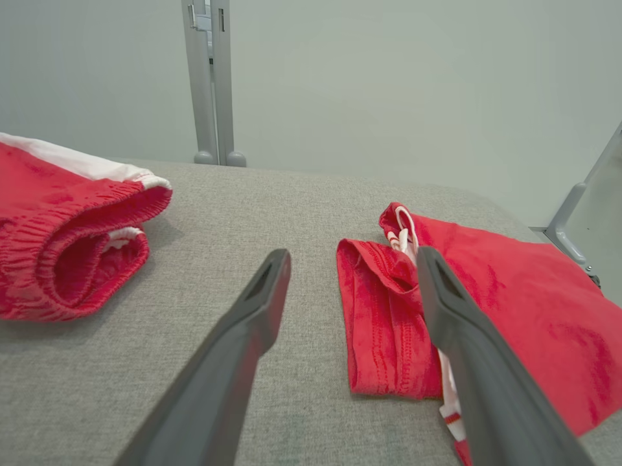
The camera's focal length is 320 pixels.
[request] For the log: distance between the grey post at x=212, y=85 and the spot at x=527, y=353 (m)?
[reply] Between the grey post at x=212, y=85 and the spot at x=527, y=353, the distance is 0.562 m.
[request] For the log: distance between the spot at x=242, y=85 and the spot at x=319, y=112 (m)?
[reply] Between the spot at x=242, y=85 and the spot at x=319, y=112, the distance is 0.138 m.
[request] For the log: distance between the spot at x=219, y=103 and the spot at x=129, y=402 (m)?
[reply] Between the spot at x=219, y=103 and the spot at x=129, y=402, the distance is 0.506 m.
[request] For the log: distance between the spot at x=274, y=76 and the spot at x=133, y=415 (m)?
[reply] Between the spot at x=274, y=76 and the spot at x=133, y=415, the distance is 0.518 m.
[request] Give the depth of the grey post at x=212, y=85 relative to the camera. Report lengths in m.
[reply] The camera's distance to the grey post at x=212, y=85 comes out to 0.537 m.
[request] Tell me how far into the scene the spot at x=129, y=402 sits, measured from the camera. Report lengths in m.
[reply] The estimated depth of the spot at x=129, y=402 from the camera is 0.154 m.
[request] Check: the spot at x=319, y=112 nearer than 0.3 m to camera?
[reply] no
